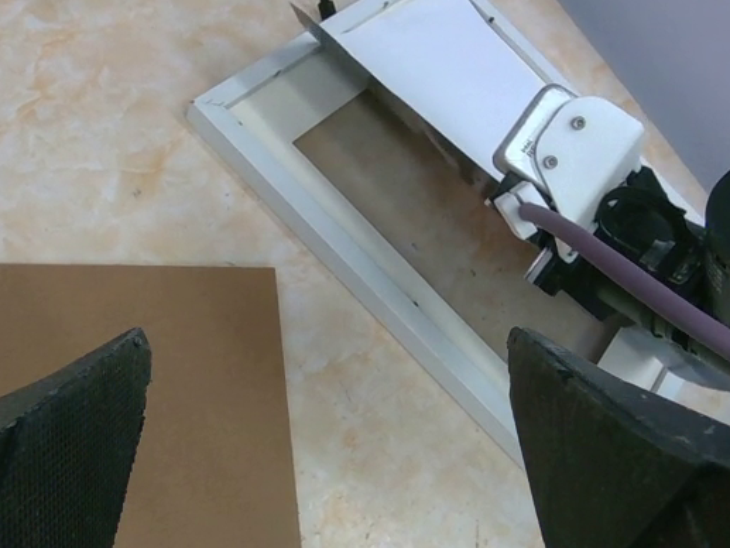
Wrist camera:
Q1. Which is further off, the surface at <273, 141> or the surface at <316, 513>?
A1. It's the surface at <273, 141>.

Q2. Check which of the brown backing board at <3, 335> and the surface at <268, 82> is farther from the camera.
A2. Farther: the surface at <268, 82>

Q3. Taking depth into account, what's the distance between the surface at <268, 82> and the brown backing board at <3, 335>?
A3. Around 27.4 cm, point to point.

Q4. The surface at <298, 219> from the surface at <78, 394>, distance?
A4. About 36.0 cm apart.

